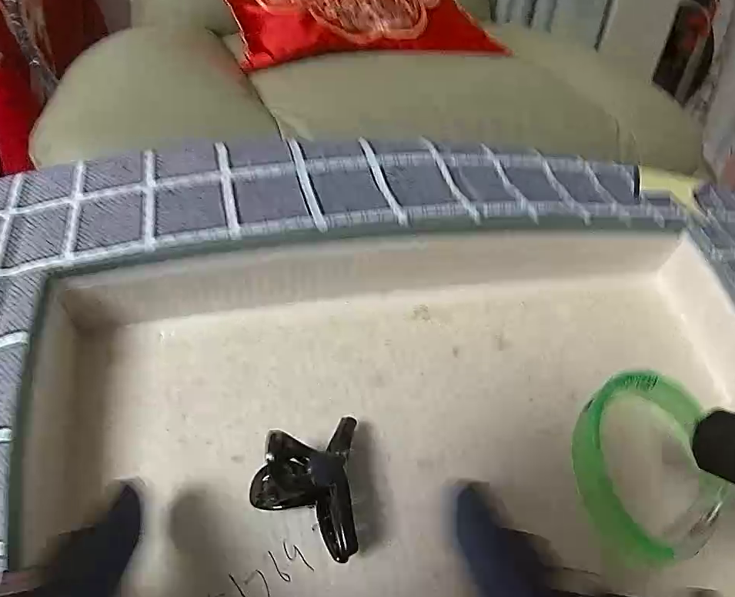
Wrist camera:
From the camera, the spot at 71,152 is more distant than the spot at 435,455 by 207 mm.
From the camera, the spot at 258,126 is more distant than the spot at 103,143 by 68 mm.
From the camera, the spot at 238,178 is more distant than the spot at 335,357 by 68 mm.
